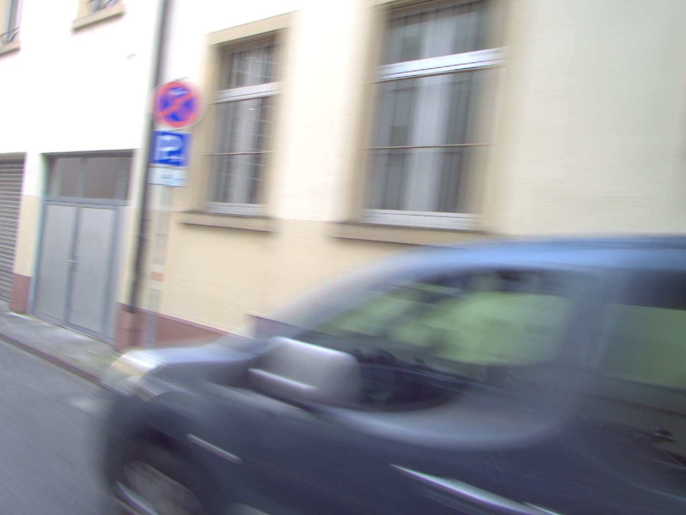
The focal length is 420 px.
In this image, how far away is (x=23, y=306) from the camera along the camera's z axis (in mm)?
7299

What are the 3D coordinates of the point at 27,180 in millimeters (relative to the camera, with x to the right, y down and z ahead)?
(-5792, -1354, 7485)

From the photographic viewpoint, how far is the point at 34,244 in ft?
24.3

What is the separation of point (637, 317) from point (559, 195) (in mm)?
2355

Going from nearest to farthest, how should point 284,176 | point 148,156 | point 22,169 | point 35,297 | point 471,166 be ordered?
point 471,166 → point 284,176 → point 148,156 → point 35,297 → point 22,169

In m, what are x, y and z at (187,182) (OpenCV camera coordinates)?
(-2.01, -0.93, 5.37)

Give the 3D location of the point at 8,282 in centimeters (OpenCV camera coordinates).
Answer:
(-705, 49, 852)

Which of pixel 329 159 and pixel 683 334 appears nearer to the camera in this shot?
pixel 683 334

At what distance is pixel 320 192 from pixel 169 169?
2062 millimetres

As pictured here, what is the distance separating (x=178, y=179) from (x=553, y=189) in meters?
4.01

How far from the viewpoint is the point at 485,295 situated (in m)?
1.41

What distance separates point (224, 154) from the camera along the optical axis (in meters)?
5.18

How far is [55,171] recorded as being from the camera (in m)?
7.64

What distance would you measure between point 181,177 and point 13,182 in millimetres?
6244

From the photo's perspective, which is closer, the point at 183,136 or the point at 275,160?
the point at 275,160

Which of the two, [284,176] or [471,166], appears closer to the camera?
[471,166]

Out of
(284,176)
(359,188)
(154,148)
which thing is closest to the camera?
(359,188)

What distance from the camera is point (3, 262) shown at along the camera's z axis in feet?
28.5

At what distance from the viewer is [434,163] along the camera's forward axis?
3.81 metres

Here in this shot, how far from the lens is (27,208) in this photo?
7406mm

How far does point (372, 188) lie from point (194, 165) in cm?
248

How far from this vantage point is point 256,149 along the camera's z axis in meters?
4.87

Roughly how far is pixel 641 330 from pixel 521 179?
245 centimetres
